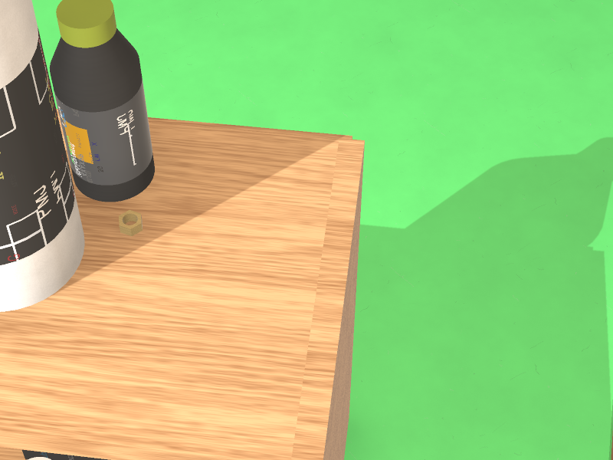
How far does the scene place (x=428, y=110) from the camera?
4.008 ft

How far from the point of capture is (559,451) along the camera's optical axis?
969 millimetres

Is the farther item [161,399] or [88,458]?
[88,458]

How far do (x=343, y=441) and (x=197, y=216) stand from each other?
0.28 meters

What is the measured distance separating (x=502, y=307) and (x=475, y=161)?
7.02 inches

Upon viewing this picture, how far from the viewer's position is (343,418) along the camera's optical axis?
0.85 meters

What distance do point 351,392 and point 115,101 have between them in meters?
0.44

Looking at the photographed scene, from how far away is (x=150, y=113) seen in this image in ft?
3.99

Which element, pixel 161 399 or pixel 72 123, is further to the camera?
pixel 72 123

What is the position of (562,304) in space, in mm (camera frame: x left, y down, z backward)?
(-230, 67, -1064)

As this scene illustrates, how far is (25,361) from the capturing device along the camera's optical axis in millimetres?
631

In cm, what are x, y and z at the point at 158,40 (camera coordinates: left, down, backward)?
(16.0, -20.6, -129.0)

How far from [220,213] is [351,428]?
13.59 inches

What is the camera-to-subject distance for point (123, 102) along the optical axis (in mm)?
648

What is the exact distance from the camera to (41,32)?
129.7 centimetres

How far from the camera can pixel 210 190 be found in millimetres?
709

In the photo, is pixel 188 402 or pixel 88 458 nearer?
pixel 188 402
